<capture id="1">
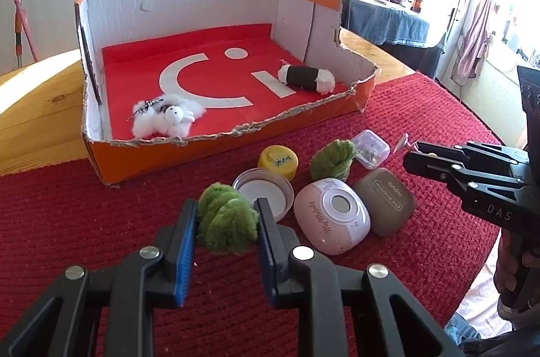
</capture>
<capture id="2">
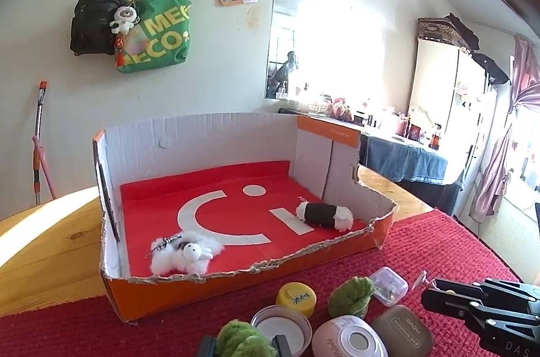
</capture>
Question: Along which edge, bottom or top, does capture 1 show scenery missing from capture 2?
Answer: bottom

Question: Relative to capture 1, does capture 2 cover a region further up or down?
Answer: up

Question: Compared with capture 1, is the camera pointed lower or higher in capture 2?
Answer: higher

